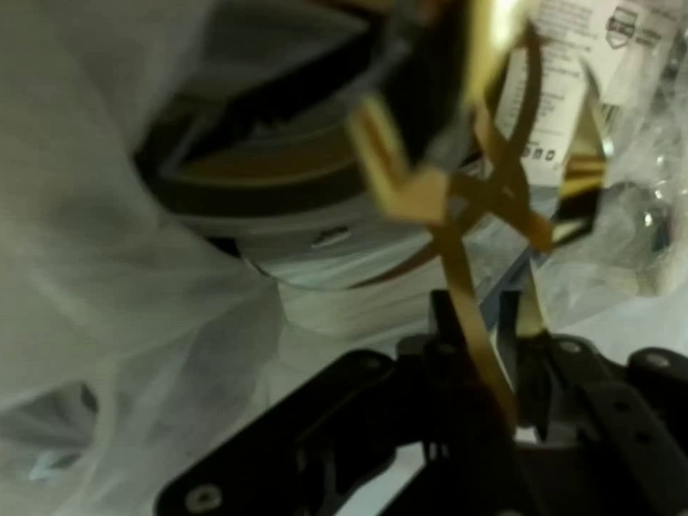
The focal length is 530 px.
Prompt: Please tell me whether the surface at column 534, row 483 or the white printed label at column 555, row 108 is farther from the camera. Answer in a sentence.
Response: Of the pair the surface at column 534, row 483 and the white printed label at column 555, row 108, the one farther out is the white printed label at column 555, row 108.

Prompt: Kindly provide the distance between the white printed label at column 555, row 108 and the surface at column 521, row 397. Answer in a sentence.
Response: Between the white printed label at column 555, row 108 and the surface at column 521, row 397, the distance is 3.2 in.

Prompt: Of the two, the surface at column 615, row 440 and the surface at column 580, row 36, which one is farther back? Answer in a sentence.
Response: Depth comparison of the surface at column 615, row 440 and the surface at column 580, row 36: the farther is the surface at column 580, row 36.

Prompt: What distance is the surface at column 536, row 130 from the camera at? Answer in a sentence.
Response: The surface at column 536, row 130 is at a depth of 5.7 in.

